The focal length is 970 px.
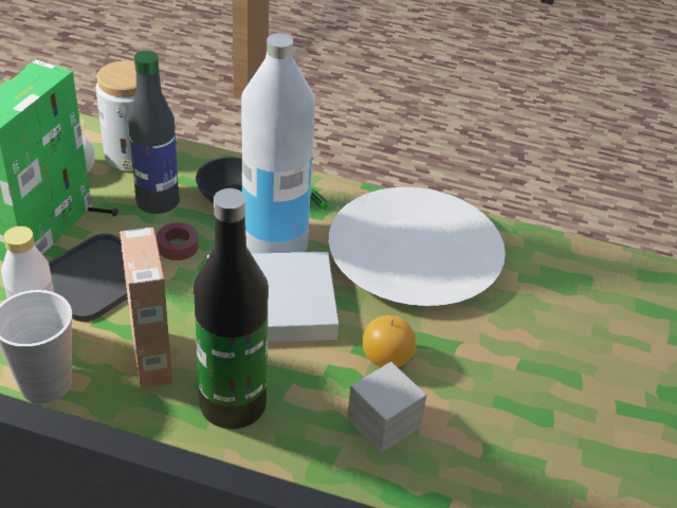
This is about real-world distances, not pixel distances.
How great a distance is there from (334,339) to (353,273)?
106mm

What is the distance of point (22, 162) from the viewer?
1172 millimetres

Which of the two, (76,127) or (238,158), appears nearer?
(76,127)

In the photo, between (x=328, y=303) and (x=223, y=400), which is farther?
(x=328, y=303)

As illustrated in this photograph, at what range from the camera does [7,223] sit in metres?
1.209

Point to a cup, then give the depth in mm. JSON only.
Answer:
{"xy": [41, 360], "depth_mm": 1042}

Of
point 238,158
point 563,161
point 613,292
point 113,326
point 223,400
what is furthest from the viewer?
point 563,161

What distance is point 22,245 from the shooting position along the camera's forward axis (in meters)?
1.057

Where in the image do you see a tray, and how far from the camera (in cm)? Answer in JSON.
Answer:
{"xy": [91, 276], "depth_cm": 125.0}

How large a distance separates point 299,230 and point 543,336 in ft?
1.113

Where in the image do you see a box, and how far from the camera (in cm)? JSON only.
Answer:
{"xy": [28, 157], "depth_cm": 117.9}

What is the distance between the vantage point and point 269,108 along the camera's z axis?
113.3cm

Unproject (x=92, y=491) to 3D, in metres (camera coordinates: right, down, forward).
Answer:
(-0.164, 0.158, 0.652)

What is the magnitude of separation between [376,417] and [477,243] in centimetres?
37.1

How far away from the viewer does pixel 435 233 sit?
1.353 metres

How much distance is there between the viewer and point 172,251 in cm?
127.5

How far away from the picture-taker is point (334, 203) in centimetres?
139.4

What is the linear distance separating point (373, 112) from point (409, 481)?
1849 millimetres

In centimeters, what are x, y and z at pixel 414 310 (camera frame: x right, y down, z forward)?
(9.7, 7.2, 124.5)

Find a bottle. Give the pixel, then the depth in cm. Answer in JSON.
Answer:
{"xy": [231, 322], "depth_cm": 97.4}

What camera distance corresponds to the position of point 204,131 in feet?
8.742
